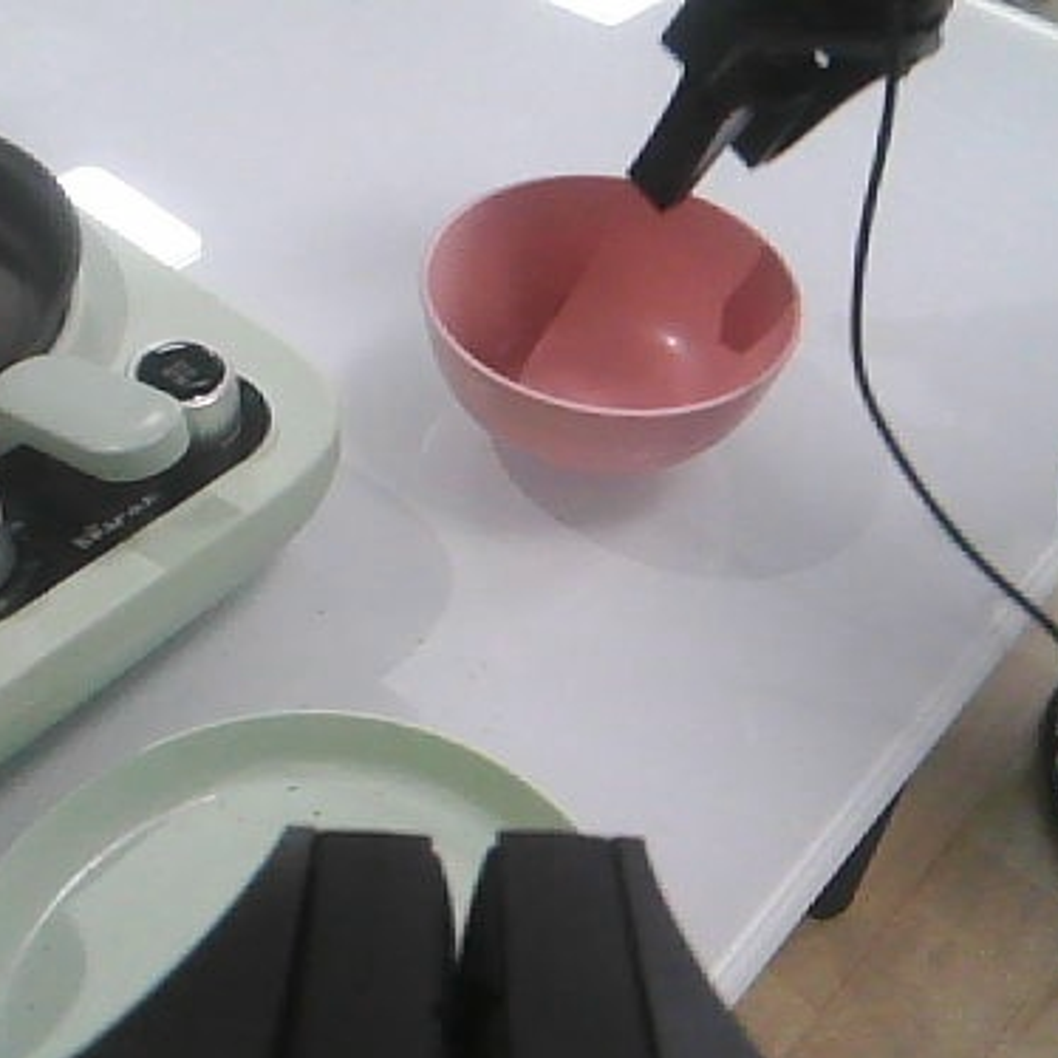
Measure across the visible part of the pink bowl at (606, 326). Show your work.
True size ≈ 12.8 cm
Edges: (425, 277), (775, 371)
Size in pixels = sqrt((775 - 425)^2 + (371 - 277)^2) = 362 px
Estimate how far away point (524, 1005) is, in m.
0.089
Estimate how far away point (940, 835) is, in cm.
137.3
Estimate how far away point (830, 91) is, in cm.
42.6
